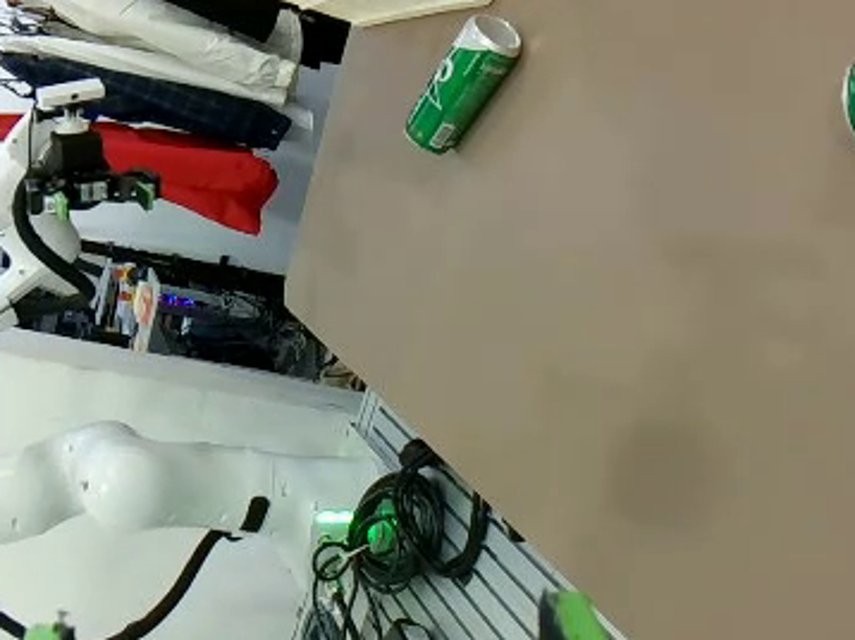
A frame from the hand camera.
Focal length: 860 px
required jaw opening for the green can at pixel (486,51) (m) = 0.052
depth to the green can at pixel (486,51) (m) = 0.687
